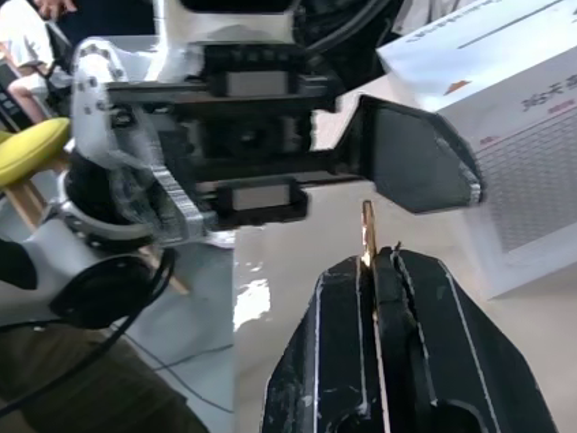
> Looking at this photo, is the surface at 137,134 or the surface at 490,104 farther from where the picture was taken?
My answer is the surface at 490,104.
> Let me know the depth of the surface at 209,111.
Roughly 173 millimetres.
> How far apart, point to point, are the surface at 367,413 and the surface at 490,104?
Just about 245 millimetres.
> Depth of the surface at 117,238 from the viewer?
350 millimetres.
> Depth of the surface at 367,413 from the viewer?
The depth is 59 millimetres.
